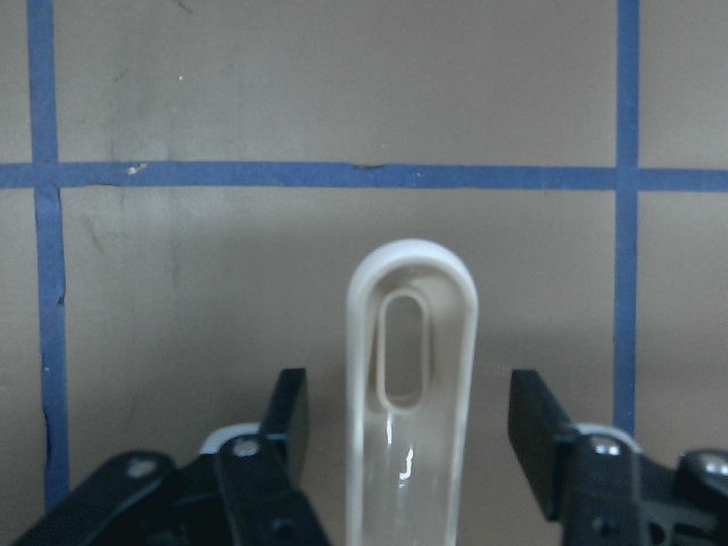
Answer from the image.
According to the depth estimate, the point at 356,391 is 163 millimetres from the camera.
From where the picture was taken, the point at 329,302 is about 214 millimetres away.
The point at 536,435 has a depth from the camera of 124 millimetres.
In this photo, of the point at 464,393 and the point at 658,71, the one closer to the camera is the point at 464,393.
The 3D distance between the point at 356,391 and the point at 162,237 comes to 105 millimetres.
